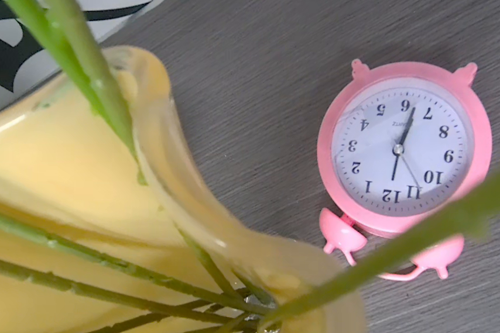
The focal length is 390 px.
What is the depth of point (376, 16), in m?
0.31
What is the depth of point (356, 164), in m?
0.27
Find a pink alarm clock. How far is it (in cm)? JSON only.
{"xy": [403, 147], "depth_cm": 26.1}
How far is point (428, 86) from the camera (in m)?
0.25
